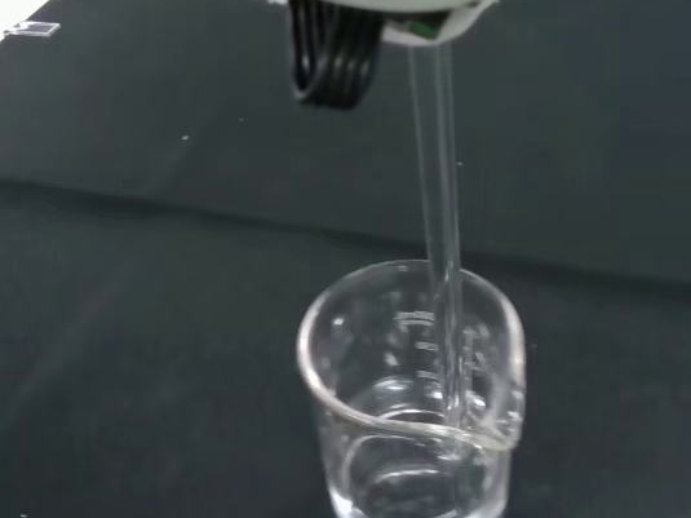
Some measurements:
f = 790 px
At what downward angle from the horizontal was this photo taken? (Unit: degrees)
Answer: 44 degrees
